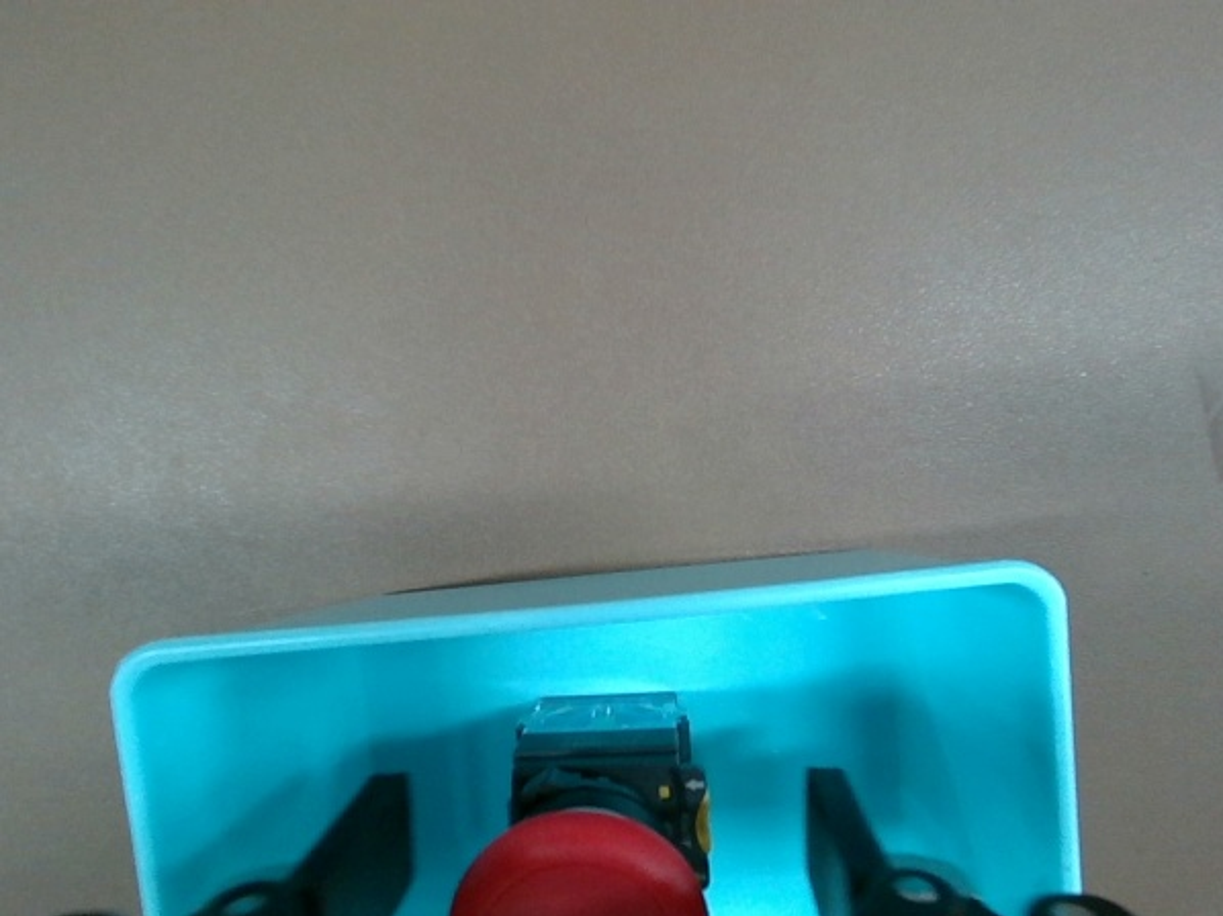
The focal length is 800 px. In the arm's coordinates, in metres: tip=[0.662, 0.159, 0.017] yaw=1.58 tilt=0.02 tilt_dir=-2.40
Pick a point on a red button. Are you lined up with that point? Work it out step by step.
Red button: at (579, 894)
Spot straight below the gripper: (611, 799)
Gap right in the image ≈ 0.000 m
Gap up in the image ≈ 0.013 m (measured in the arm's xy plane; from this camera angle, the point appears below the landing spot)
Image right, in the arm's axes = (cos(yaw), sin(yaw)) = (cos(1.58), sin(1.58)) = (-0.009, 1.000)
Image up, in the arm's axes = (-sin(yaw), cos(yaw)) = (-1.000, -0.009)
Move = gap right · image right + gap up · image up = 0.000 · (-0.009, 1.000) + 0.013 · (-1.000, -0.009) = (-0.013, 0.000) m
New position = tip + move = (0.662, 0.159) + (-0.013, 0.000) = (0.649, 0.159) m
Distance to move = √((-0.013)² + 0.000²) = 0.013 m
Lined up (within 0.02 m)? 0.013 < 0.02, so yes
